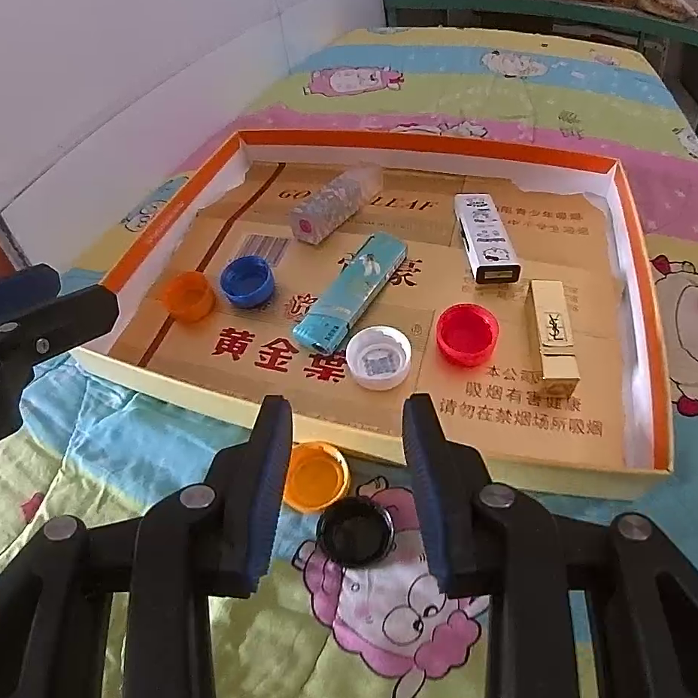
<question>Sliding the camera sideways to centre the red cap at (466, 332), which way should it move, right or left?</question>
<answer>right</answer>
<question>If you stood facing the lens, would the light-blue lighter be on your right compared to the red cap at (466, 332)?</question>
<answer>yes</answer>
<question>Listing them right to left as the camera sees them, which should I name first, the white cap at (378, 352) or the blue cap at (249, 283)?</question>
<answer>the white cap</answer>
